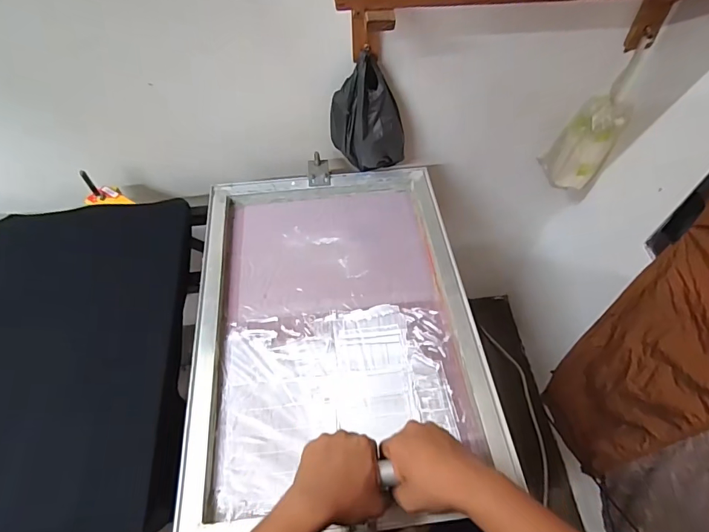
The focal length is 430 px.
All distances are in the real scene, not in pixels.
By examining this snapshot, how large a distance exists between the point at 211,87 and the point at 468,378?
805 millimetres

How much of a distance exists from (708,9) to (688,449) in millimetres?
800

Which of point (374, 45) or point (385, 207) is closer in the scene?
point (374, 45)

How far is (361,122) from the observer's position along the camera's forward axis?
0.857m

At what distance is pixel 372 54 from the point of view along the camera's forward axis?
2.645 ft

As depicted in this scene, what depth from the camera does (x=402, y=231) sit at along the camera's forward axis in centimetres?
86.2

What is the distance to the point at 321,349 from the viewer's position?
723mm

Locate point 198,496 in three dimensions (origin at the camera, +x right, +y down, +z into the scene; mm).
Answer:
(-208, 308, 577)

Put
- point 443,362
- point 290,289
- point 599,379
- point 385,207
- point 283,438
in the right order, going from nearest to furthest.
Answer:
1. point 283,438
2. point 443,362
3. point 290,289
4. point 385,207
5. point 599,379

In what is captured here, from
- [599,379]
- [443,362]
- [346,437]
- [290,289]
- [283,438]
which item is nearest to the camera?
[346,437]

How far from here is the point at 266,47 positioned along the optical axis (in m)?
0.903

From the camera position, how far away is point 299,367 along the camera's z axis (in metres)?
0.703

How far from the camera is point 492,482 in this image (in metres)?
0.433

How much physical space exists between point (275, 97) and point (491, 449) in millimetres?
815

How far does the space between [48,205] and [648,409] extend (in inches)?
62.58

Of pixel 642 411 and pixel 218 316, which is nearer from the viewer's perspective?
pixel 218 316

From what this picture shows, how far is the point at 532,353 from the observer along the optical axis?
60.08 inches

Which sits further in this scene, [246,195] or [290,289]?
[246,195]

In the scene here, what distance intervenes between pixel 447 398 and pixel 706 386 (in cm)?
50.1

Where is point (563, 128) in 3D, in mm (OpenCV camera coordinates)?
(504, -333, 1033)

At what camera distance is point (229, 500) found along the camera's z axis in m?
0.592

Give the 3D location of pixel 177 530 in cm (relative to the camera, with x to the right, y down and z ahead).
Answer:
(-22.7, 33.8, 55.3)

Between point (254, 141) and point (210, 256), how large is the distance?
342mm
